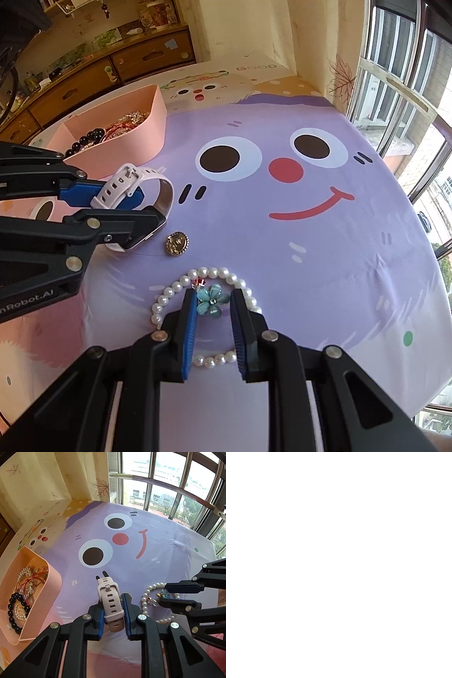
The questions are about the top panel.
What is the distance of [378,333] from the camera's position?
0.377 feet

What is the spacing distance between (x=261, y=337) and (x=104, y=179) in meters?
0.238

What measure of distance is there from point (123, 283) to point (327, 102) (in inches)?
13.71

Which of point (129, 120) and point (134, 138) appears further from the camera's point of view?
point (129, 120)

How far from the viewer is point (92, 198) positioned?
119mm

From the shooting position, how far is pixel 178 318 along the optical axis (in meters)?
0.084

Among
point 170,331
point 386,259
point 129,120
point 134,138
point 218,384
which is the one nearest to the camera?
point 170,331

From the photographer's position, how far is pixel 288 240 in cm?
16.0

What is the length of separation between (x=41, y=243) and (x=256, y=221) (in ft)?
0.487

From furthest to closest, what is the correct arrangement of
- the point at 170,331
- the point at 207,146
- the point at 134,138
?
the point at 207,146
the point at 134,138
the point at 170,331

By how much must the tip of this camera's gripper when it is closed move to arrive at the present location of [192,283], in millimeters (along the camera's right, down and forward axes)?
(-17, -3, 22)

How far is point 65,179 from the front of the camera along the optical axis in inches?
4.01

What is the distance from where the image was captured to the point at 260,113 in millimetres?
246

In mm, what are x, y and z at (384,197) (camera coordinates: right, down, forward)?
(160, -31, 169)

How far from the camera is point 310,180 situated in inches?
7.32

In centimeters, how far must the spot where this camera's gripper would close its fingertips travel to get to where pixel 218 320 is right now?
2.3

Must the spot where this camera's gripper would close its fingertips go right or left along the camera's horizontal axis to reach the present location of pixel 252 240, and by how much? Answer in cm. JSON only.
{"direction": "right", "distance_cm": 2.7}

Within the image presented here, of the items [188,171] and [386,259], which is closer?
[386,259]

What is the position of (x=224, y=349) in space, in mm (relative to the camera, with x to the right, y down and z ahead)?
(0, 83, 127)

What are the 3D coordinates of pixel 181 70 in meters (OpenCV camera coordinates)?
(-0.091, -0.349, 0.373)

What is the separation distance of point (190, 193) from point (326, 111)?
22.2cm

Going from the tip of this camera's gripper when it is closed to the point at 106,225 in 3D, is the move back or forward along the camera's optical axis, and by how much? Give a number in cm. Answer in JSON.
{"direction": "back", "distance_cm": 2.6}

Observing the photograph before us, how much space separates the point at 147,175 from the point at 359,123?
143.8 cm

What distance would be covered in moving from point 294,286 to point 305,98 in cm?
27.5

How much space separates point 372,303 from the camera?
12.7cm

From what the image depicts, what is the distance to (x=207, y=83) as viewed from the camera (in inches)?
12.36

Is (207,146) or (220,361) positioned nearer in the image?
(220,361)
